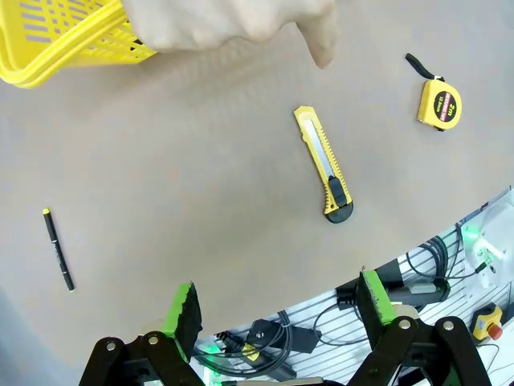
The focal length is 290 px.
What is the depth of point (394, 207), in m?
0.350
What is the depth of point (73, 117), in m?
0.311
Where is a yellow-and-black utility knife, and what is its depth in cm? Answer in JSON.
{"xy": [338, 201], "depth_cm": 33.2}
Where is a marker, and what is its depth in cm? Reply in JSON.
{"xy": [46, 215], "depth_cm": 33.7}
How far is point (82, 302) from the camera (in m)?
0.381
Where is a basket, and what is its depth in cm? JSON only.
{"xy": [46, 35], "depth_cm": 16.0}
